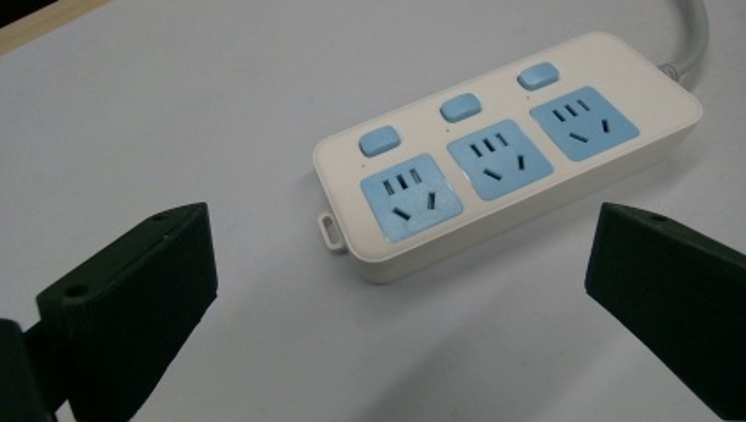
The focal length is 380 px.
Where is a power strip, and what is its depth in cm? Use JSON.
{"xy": [472, 160], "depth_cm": 16.6}
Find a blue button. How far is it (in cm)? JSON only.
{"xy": [461, 106], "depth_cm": 17.9}
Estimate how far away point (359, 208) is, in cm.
16.3
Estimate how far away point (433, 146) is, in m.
0.17
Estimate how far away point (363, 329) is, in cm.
16.7
